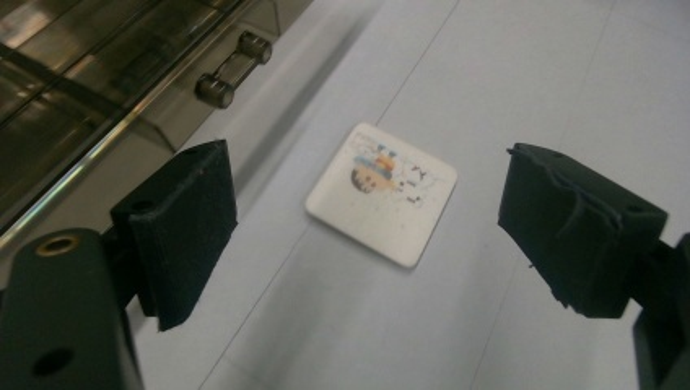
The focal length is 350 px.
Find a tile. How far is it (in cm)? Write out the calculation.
Pixel: (379, 192)
Opposite edges: (331, 163), (436, 222)
Span in the image = √((436 - 331)² + (222 - 163)²) = 120 px
Physical span ≈ 5.7 cm
Distance = focal length × physical span / span in the image = 350 × 5.7 / 120 = 16.6 cm
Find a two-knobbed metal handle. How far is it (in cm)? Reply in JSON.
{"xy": [235, 70], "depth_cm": 13.2}
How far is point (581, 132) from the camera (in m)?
0.197
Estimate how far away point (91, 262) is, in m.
0.061
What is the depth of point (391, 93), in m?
0.198
